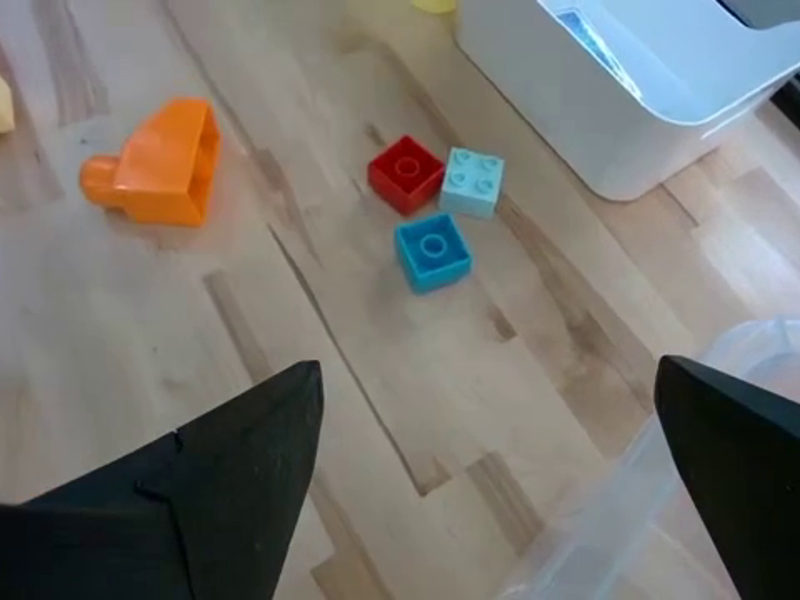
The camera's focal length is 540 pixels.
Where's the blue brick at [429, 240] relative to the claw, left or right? Pretty sure it's left.
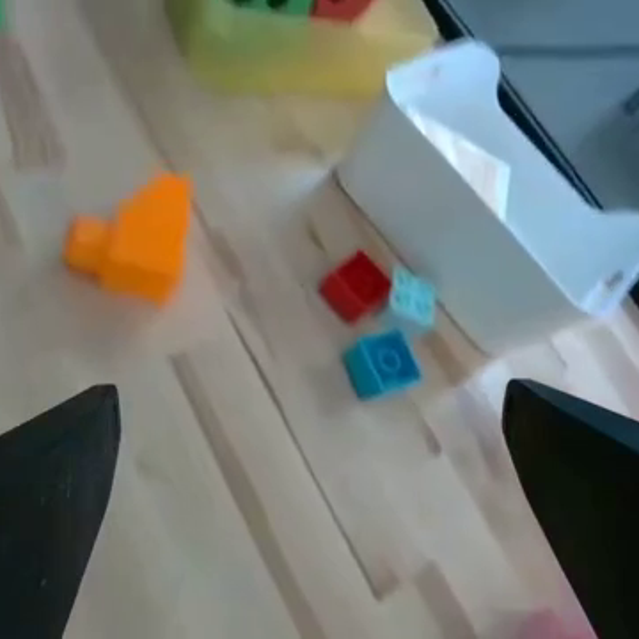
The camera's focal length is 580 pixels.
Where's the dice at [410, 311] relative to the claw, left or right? Pretty sure it's right.
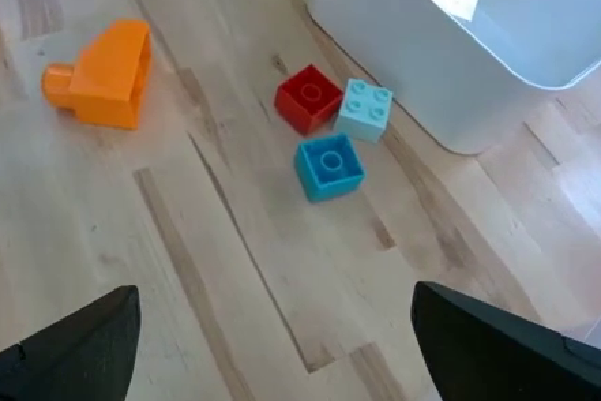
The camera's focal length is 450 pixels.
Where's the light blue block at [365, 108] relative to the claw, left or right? Pretty sure it's right.
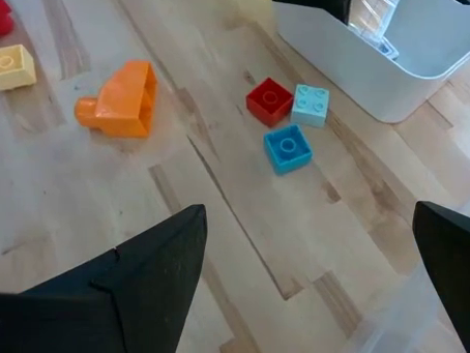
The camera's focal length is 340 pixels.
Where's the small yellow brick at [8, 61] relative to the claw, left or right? Pretty sure it's left.
